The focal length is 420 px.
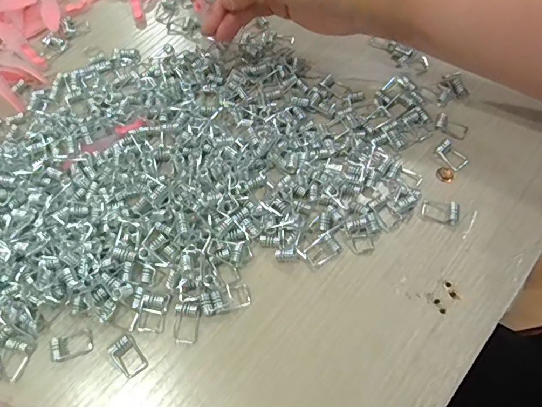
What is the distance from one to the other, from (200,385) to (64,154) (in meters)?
0.189

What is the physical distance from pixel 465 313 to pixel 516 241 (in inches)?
2.35

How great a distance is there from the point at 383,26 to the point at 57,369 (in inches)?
11.48

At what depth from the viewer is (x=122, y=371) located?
0.242m

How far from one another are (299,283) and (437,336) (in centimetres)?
8.5

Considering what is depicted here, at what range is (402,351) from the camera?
0.243 metres

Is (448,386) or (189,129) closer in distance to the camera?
(448,386)

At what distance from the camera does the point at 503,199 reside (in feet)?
0.933

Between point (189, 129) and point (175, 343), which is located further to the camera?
point (189, 129)

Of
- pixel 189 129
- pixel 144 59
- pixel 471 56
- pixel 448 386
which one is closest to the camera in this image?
pixel 448 386

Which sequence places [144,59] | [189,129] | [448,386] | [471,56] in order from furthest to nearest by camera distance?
[144,59] > [189,129] > [471,56] > [448,386]

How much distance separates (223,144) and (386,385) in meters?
0.185

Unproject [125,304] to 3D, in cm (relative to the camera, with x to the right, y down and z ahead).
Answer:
(-9.2, 6.4, 26.0)

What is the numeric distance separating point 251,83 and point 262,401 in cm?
22.5

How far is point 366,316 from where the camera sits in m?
0.252

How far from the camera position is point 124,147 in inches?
11.94

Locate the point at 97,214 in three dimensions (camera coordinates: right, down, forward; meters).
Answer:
(-0.118, 0.007, 0.281)

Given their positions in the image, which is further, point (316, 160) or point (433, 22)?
point (316, 160)

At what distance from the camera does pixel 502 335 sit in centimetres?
44.4

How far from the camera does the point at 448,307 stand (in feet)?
0.831

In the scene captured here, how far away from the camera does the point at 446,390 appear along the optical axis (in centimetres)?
23.4

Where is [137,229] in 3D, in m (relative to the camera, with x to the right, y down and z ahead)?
(-0.088, 0.017, 0.272)

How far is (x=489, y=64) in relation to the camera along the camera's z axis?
263 mm
